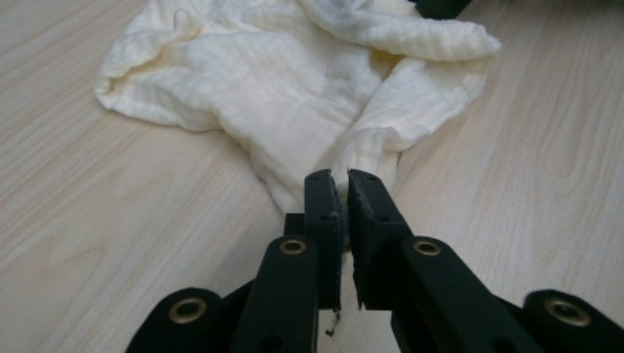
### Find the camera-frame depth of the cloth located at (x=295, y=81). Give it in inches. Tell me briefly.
Depth: 7.2 inches.

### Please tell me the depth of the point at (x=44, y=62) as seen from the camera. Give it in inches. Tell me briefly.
Maybe 7.2 inches.

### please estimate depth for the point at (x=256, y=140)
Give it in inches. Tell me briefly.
I'd estimate 6.2 inches.

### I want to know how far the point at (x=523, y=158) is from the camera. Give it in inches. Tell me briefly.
Maybe 6.6 inches.

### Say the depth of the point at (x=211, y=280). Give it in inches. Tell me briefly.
Estimated at 5.3 inches.

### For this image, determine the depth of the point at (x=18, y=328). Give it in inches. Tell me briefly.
The depth is 4.9 inches.

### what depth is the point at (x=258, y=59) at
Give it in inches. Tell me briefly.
The camera is 7.3 inches from the point at (x=258, y=59).

